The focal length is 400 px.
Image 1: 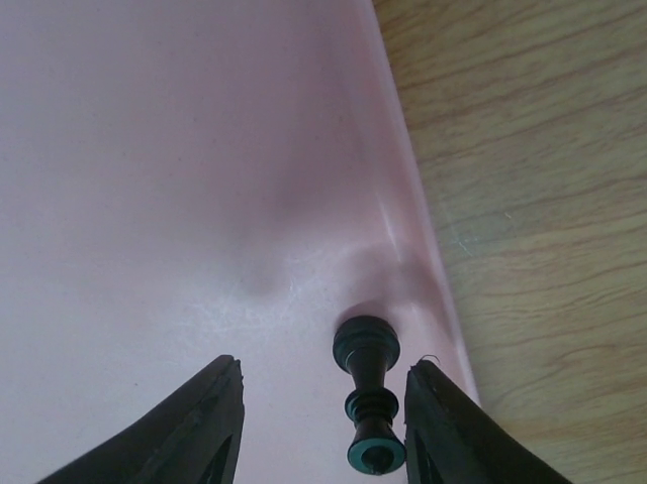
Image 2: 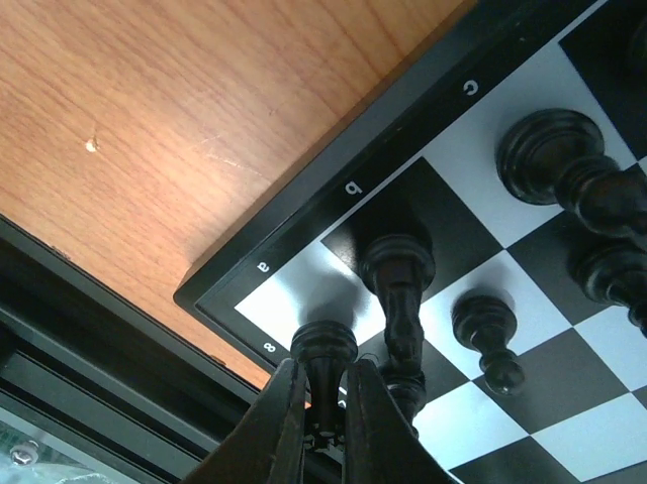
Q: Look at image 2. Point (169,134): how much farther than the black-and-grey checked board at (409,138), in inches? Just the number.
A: 0.8
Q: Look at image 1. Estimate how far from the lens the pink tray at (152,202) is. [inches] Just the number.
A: 3.9
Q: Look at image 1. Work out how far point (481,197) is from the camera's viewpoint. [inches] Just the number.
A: 3.9
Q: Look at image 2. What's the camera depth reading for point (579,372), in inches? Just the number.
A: 4.3
